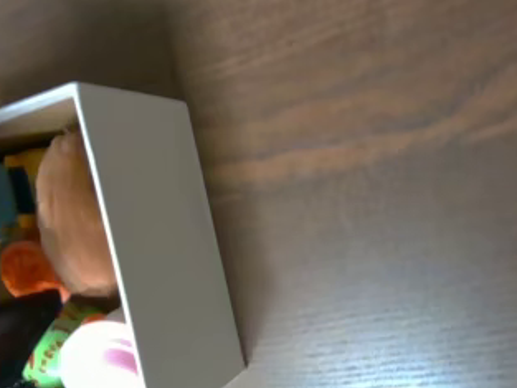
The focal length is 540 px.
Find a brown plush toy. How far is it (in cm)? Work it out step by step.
Pixel: (73, 240)
Edges: (50, 146), (87, 295)
Size in the image = √((87 - 50)² + (295 - 146)²) = 154 px
Real size ≈ 8.7 cm
Distance from the camera = focal length · real size / size in the image = 540 · 8.7 / 154 = 30.5 cm
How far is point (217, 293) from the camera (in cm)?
35.0
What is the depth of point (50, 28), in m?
0.394
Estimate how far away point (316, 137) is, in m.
0.330
